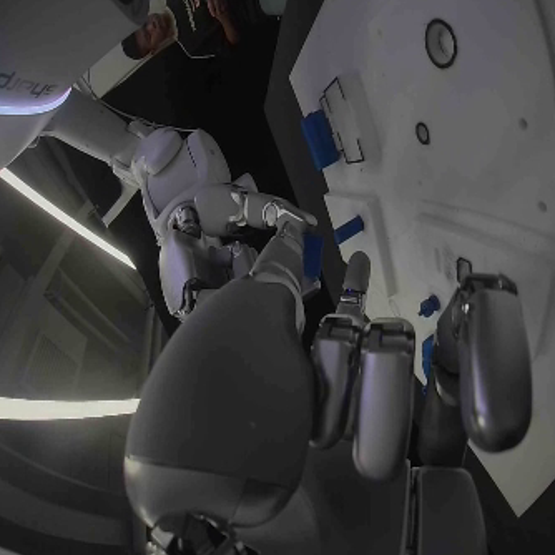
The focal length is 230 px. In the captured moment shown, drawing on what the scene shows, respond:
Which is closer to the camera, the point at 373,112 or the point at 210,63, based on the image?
the point at 373,112

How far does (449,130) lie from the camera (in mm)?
96

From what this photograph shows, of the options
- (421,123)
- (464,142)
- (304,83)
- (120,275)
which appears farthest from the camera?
(120,275)

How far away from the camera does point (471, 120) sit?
3.12 inches

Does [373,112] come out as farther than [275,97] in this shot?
No

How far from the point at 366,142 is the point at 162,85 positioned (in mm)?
1270

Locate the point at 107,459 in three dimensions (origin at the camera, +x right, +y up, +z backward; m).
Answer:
(-1.902, -1.530, -1.721)

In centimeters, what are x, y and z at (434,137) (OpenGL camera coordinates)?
(9.6, 7.3, -11.0)

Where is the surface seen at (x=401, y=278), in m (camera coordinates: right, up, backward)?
(0.147, 0.001, -0.242)

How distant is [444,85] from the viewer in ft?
0.28

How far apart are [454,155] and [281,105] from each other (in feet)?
1.39

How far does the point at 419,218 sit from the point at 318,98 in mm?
186

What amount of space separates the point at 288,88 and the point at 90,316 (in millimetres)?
3041

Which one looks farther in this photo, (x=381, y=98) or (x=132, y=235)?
(x=132, y=235)

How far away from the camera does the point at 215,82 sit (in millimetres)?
907

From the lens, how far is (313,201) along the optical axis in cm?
52.8

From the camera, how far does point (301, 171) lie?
51.4 cm

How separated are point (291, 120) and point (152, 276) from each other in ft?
4.66

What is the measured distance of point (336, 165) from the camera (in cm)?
29.9

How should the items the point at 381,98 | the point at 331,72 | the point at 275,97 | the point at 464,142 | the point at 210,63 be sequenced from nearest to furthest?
the point at 464,142
the point at 381,98
the point at 331,72
the point at 275,97
the point at 210,63

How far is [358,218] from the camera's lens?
261 millimetres

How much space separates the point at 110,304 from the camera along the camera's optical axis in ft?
8.46

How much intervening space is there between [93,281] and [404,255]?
10.997 ft
